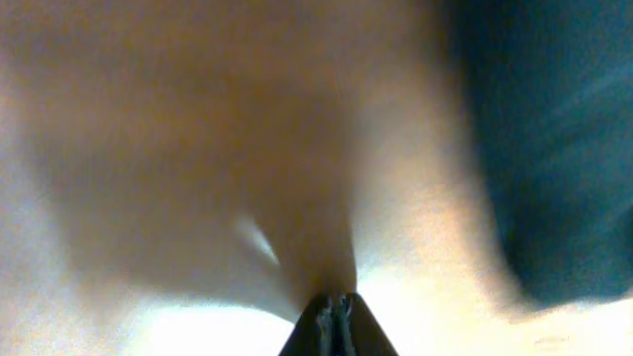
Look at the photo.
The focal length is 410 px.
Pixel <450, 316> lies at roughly 106 mm from the camera.
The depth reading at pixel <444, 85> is 83 mm.
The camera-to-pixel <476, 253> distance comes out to 102 mm.
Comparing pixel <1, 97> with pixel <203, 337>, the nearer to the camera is pixel <1, 97>.
